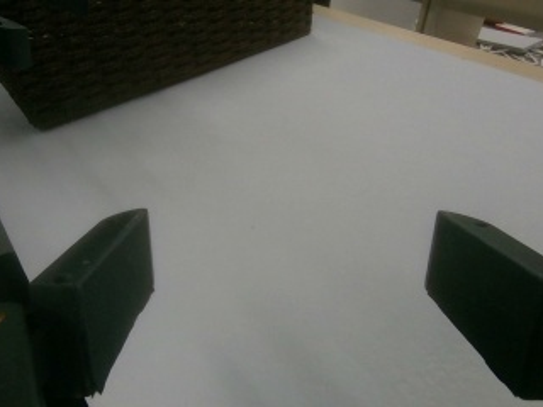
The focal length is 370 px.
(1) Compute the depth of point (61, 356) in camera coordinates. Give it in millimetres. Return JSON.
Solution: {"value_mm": 65}
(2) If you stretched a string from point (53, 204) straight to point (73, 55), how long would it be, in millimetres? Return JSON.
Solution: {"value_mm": 150}
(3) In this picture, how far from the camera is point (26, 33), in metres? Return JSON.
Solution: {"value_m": 0.19}
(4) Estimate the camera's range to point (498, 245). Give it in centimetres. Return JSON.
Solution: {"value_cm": 8}
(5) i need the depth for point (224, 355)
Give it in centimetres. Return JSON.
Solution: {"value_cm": 19}
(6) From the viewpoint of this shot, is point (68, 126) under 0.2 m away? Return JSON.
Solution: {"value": false}
